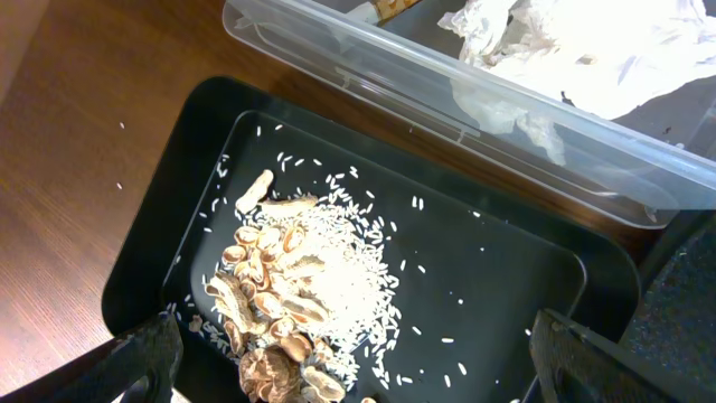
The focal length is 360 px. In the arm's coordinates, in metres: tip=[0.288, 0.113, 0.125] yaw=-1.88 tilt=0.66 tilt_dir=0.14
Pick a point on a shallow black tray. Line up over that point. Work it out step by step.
Shallow black tray: at (169, 225)
Going straight down, the gripper lands at: (425, 286)
Gap right in the picture ≈ -0.183 m
Gap up in the picture ≈ 0.037 m
Picture right, in the arm's axes = (cos(yaw), sin(yaw)) = (cos(-1.88), sin(-1.88)) = (-0.304, -0.953)
Picture up, in the arm's axes = (-sin(yaw), cos(yaw)) = (0.953, -0.304)
Move = gap right × picture right + gap up × picture up = -0.183 × (-0.304, -0.953) + 0.037 × (0.953, -0.304) = (0.091, 0.163) m
Target = tip + move = (0.288, 0.113) + (0.091, 0.163) = (0.379, 0.276) m
Length of the move = √(0.091² + 0.163²) = 0.187 m
Lined up already (within 0.02 m)? 0.187 ≥ 0.02, so no
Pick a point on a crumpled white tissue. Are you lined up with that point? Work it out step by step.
Crumpled white tissue: at (582, 46)
Going straight down, the gripper lands at: (425, 286)
Gap right in the picture ≈ 0.083 m
Gap up in the picture ≈ 0.123 m
Picture right, in the arm's axes = (cos(yaw), sin(yaw)) = (cos(-1.88), sin(-1.88)) = (-0.304, -0.953)
Picture up, in the arm's axes = (-sin(yaw), cos(yaw)) = (0.953, -0.304)
Move = gap right × picture right + gap up × picture up = 0.083 × (-0.304, -0.953) + 0.123 × (0.953, -0.304) = (0.092, -0.116) m
Target = tip + move = (0.288, 0.113) + (0.092, -0.116) = (0.380, -0.003) m
Length of the move = √(0.092² + (-0.116)²) = 0.148 m
Lined up (within 0.02 m)? 0.148 ≥ 0.02, so no
